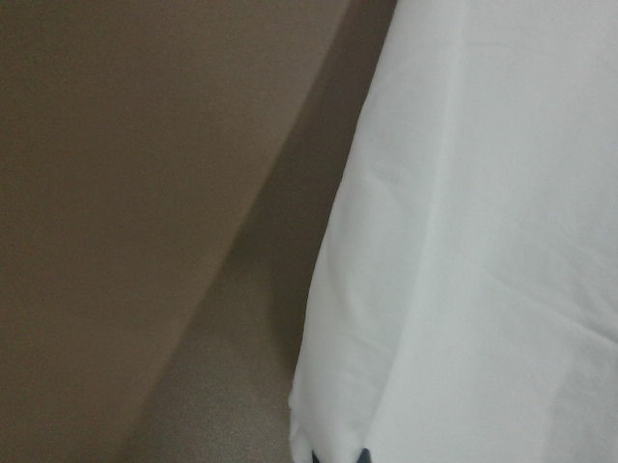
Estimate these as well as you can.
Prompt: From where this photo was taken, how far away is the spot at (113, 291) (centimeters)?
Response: 17.0

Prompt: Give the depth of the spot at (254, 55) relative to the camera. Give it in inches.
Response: 6.8

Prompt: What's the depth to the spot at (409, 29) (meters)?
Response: 0.179

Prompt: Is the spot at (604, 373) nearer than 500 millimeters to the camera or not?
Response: yes

